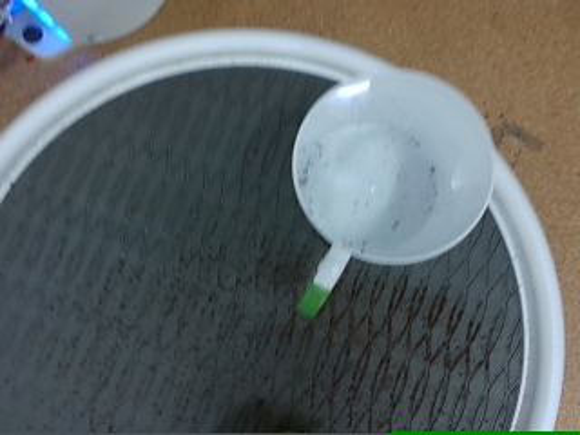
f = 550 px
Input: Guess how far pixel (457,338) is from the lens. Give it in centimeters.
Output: roughly 27.2 cm
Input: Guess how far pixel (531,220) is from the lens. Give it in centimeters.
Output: roughly 26.9 cm
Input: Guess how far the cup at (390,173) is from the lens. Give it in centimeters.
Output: roughly 26.9 cm
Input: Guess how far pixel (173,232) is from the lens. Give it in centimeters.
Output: roughly 27.6 cm
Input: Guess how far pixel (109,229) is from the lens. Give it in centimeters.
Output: roughly 27.5 cm
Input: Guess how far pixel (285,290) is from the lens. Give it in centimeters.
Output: roughly 27.4 cm
